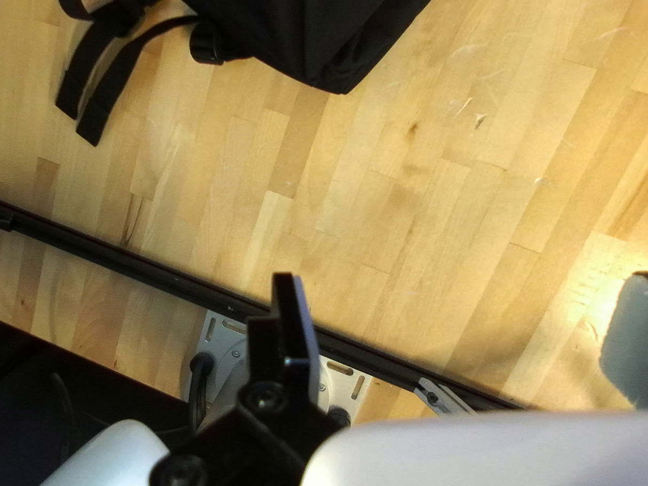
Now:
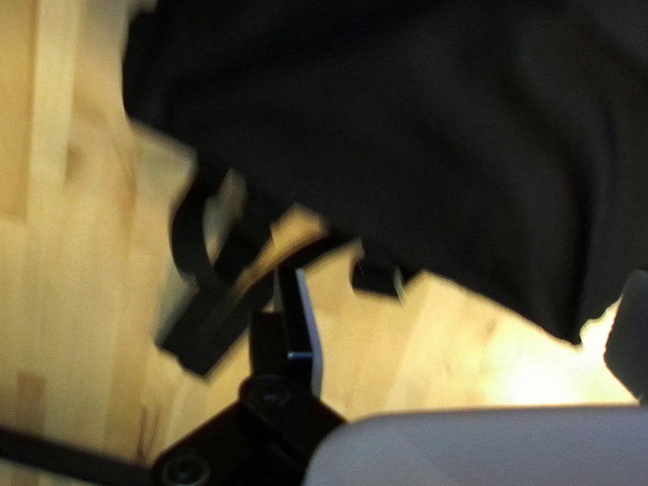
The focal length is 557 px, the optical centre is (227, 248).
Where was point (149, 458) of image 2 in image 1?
[130, 243]
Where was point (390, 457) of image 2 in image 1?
on the gripper
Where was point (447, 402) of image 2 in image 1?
[375, 200]
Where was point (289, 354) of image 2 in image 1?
on the gripper
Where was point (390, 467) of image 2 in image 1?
on the gripper
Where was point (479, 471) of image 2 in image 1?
on the gripper
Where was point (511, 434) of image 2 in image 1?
on the gripper
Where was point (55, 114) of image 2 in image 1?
out of view
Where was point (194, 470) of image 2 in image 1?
on the gripper
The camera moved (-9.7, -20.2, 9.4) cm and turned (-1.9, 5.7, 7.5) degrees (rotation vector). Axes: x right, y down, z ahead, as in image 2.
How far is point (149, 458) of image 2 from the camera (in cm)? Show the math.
In image 1: (130, 243)
Lens distortion: small
Without the rotation = (130, 243) rotated by (1.9, -5.7, -7.5) degrees = (71, 241)
Disparity in y = 241 - 458 = -217 px
Pixels from centre = 241 - 248 = -7 px
Depth = (focal length * move down - pixels from centre * move ahead) / disparity = (557 * (-20.2) - (-7) * 9.4) / (-217) = (-11251.4 - (-65.8)) / (-217) = -11185.6 / (-217) = 51.5 cm
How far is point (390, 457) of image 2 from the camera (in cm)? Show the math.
In image 1: it moves with the camera, so can't triangulate
Depth by eye ~ 7.4 cm
